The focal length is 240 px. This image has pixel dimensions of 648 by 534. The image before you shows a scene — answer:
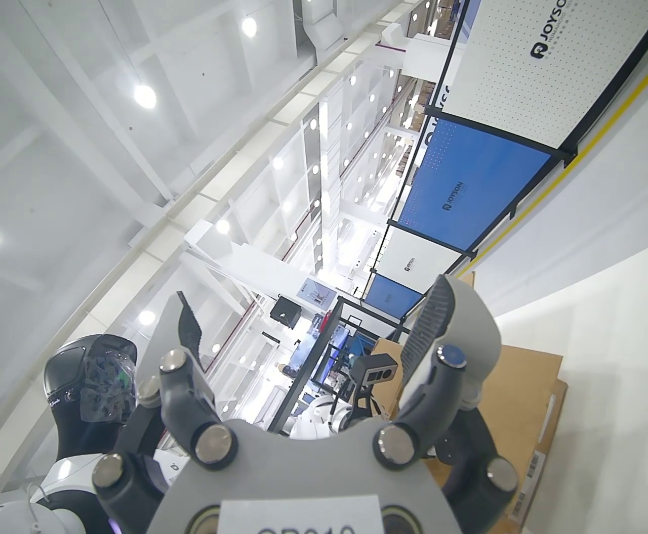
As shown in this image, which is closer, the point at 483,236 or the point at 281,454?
the point at 281,454

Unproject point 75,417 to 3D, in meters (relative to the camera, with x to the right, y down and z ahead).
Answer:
(-0.476, 0.295, 0.453)

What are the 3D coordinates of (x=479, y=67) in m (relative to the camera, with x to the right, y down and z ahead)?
(1.181, -1.450, 1.601)

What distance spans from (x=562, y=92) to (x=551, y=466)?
2.328 metres

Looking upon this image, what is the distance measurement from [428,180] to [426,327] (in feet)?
9.548

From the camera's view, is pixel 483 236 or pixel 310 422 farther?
pixel 483 236

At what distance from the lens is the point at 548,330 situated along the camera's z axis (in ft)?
1.434

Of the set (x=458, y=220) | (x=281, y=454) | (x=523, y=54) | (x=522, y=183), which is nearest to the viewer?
(x=281, y=454)

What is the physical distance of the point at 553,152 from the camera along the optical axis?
1.784 m

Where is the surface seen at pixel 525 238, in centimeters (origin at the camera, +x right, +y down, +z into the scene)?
(184.3, -26.0, 204.4)

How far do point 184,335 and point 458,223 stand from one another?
3302mm

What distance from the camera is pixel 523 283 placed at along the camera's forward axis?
1803 millimetres

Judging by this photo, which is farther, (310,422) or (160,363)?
(310,422)

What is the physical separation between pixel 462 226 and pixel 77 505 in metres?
3.391

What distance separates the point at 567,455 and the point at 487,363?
41.8 cm

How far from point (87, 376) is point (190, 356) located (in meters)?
0.633

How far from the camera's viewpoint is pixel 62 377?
1.586ft

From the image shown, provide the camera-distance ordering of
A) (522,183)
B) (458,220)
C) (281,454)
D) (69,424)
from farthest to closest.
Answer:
(458,220) → (522,183) → (69,424) → (281,454)

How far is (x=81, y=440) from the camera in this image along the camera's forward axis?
17.36 inches

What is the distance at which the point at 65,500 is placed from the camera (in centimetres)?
30.1

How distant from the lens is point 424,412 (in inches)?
2.48

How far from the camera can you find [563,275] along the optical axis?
1.396m

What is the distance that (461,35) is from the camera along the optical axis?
1508mm
